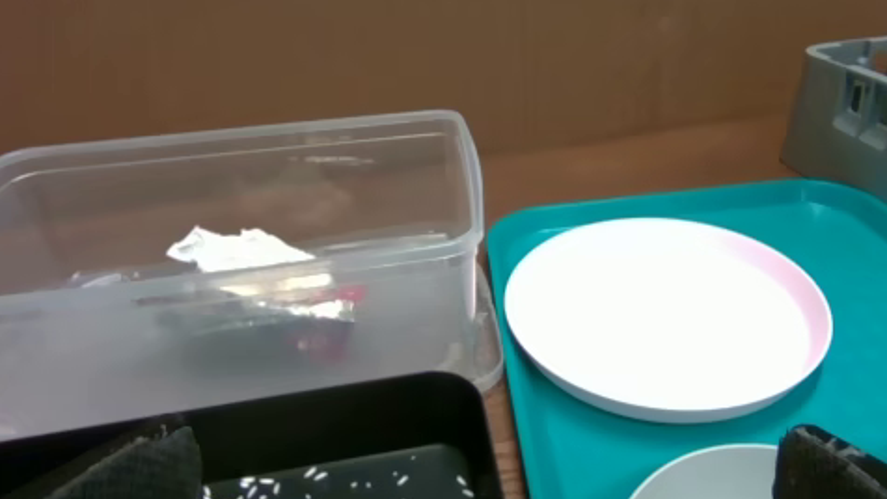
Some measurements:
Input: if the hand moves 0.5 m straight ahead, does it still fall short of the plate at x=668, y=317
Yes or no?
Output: no
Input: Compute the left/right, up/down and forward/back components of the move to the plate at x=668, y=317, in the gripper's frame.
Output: 0.11 m right, then 0.14 m down, then 0.24 m forward
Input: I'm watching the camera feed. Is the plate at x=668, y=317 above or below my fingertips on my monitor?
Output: above
